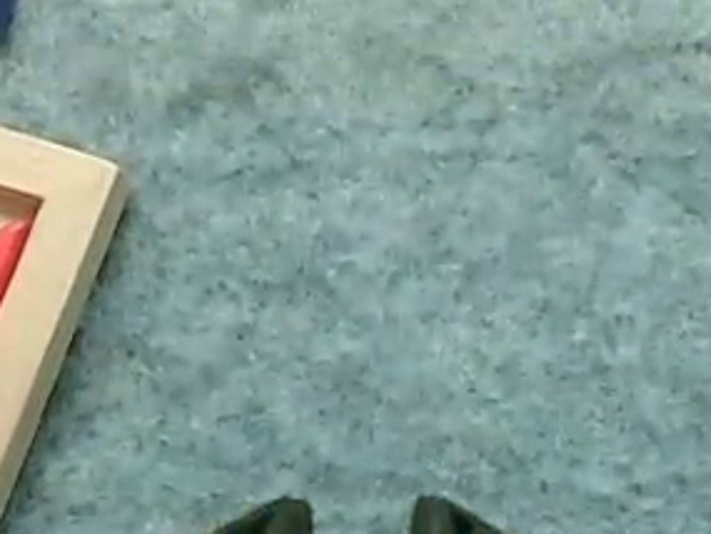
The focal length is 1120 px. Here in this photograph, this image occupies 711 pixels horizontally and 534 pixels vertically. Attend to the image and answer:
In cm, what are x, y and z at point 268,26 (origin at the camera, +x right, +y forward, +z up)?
(-1.5, 19.8, 4.2)

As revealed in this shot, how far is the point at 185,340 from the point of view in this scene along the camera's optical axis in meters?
0.182

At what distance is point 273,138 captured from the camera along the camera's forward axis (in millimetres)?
192

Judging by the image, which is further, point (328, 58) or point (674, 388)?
point (328, 58)

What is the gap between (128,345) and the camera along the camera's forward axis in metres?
0.182

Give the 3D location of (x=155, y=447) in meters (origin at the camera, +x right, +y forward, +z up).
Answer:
(-0.031, 0.177, -0.029)

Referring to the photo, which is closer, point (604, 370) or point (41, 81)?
point (604, 370)

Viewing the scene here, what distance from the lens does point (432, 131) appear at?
0.191 metres

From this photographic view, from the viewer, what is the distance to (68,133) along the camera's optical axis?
19.4 centimetres

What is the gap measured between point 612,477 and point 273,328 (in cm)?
5.9

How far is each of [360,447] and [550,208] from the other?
5.0 centimetres

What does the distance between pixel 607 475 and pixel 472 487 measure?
0.021 metres

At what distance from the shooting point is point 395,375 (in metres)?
0.178

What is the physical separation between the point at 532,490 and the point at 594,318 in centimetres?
3.0

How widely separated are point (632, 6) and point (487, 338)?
0.213 feet

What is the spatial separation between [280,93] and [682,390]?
8.3 centimetres

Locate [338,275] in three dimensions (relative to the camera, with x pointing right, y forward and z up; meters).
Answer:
(-0.003, 0.184, -0.001)

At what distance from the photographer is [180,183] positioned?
19.0cm

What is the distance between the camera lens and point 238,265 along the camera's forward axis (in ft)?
0.608

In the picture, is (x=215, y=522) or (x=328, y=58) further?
(x=328, y=58)

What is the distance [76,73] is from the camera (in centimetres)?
19.8
